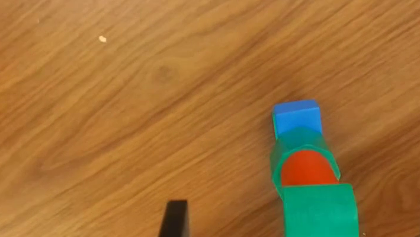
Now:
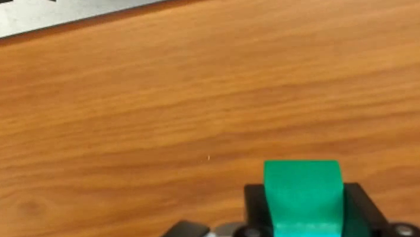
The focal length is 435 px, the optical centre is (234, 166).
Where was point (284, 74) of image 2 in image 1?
out of view
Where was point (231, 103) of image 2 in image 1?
out of view
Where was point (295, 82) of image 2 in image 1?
out of view
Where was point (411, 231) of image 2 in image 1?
on the gripper
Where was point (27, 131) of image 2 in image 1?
out of view
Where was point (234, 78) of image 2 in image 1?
out of view
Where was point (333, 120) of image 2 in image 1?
out of view
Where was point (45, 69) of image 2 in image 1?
out of view
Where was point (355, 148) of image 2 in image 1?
out of view
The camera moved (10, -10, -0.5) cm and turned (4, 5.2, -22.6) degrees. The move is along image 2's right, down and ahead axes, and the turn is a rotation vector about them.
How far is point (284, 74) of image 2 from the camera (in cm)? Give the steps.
Same point in image 1: out of view, so can't triangulate
Depth by eye: about 29.1 cm
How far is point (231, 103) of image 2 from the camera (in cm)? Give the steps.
Same point in image 1: out of view, so can't triangulate
Depth by eye: about 29.9 cm
